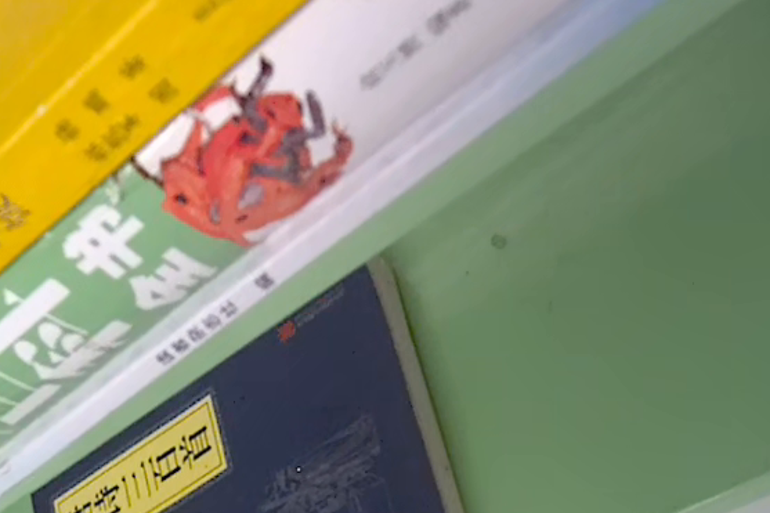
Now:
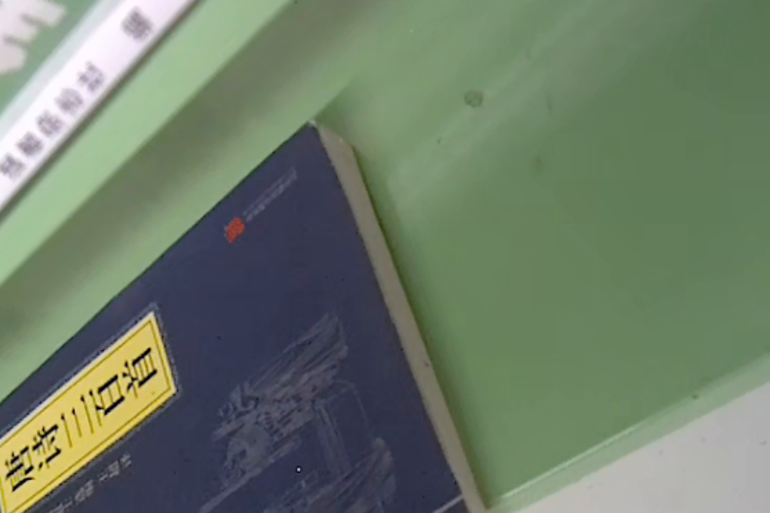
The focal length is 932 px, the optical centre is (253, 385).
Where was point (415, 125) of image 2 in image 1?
[447, 257]
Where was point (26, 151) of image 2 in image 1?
[177, 349]
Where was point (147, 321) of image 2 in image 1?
[203, 403]
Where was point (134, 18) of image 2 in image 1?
[263, 277]
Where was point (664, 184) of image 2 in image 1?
[652, 337]
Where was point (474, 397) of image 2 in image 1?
[485, 500]
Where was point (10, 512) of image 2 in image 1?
out of view
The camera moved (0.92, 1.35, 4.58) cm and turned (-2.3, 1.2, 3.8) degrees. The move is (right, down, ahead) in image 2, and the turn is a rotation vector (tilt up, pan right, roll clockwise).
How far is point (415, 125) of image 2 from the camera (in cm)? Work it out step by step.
Match in image 1: (447, 257)
Lens distortion: small, but non-square pixels can throw off triangulation
Depth by eye ~ 27.8 cm
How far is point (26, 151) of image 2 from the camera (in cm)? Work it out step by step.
Match in image 1: (177, 349)
Lens distortion: small, but non-square pixels can throw off triangulation
Depth by eye ~ 10.2 cm
